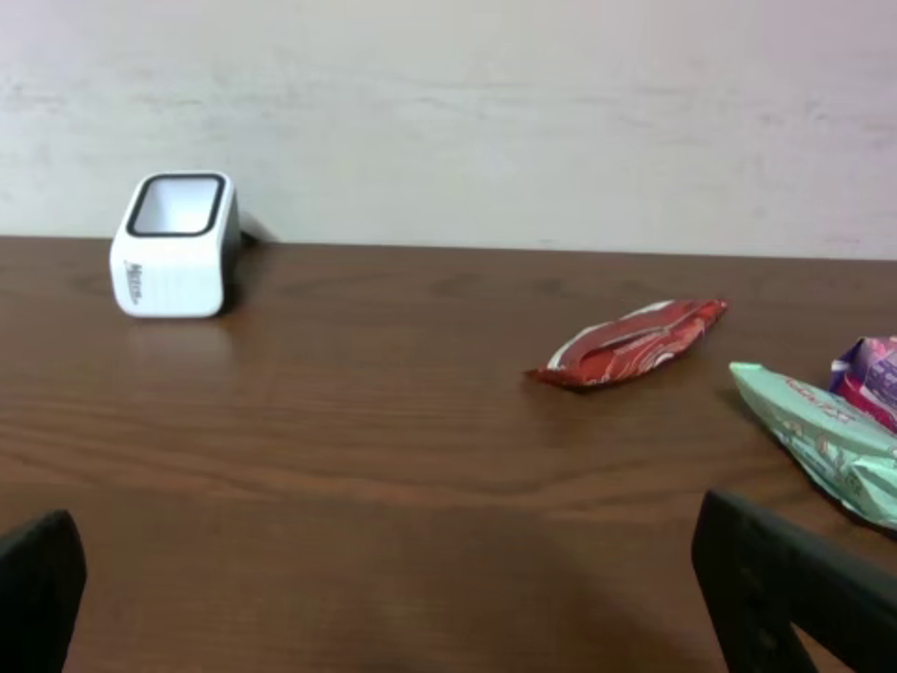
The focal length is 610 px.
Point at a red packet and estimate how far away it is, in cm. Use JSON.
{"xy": [619, 348], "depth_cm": 40.3}
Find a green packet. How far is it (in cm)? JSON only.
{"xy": [886, 479], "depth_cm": 27.0}
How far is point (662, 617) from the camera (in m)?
0.260
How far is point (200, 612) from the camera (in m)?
0.267
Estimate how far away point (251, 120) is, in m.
0.566
